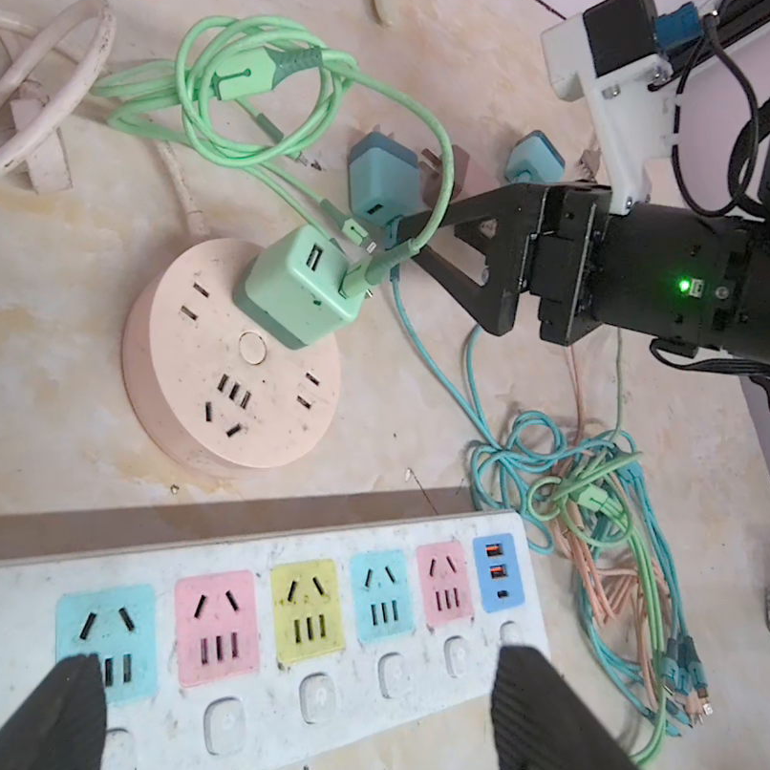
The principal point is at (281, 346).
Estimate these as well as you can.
- pos of the plug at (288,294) relative to cam, x right, y up, z backward, in centimeters
= (-0.3, 1.2, -26.6)
- How many centimeters is the white power strip from the camera along each axis? The axes are x right, y up, z backward; give signed x, y, z.
= (-1.0, -11.6, -24.8)
